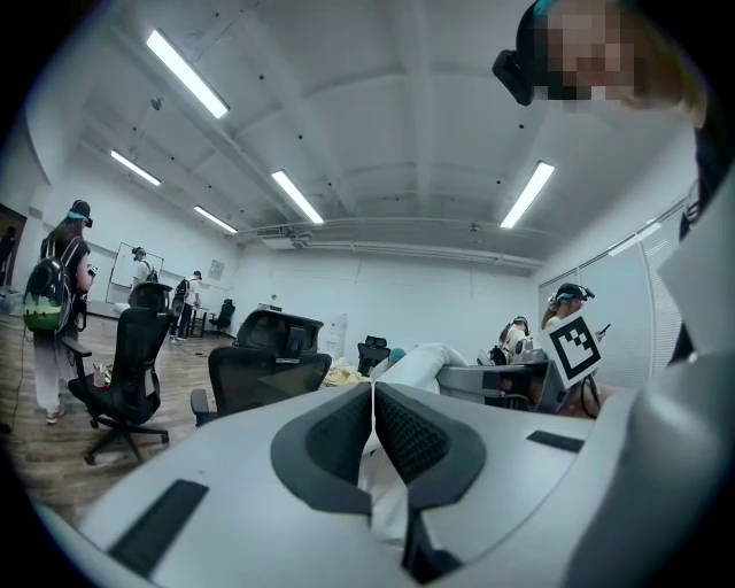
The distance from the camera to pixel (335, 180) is 3.0 m.
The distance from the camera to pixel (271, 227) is 4.0 m.
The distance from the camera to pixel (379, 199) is 3.4 m.
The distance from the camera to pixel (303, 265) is 4.4 m.
